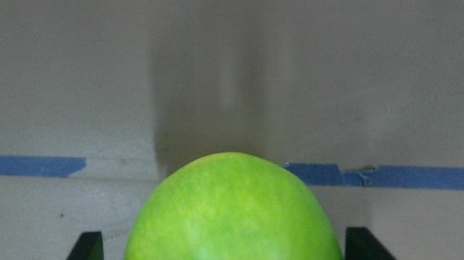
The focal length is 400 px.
> How far does the green apple @ (x=233, y=227) sit to either side of the jaws, in centimetres?
Right: 0.2 cm
> In image space from the wrist cam, does the gripper go up or down toward the green apple @ (x=233, y=227)?
Options: down | up
up
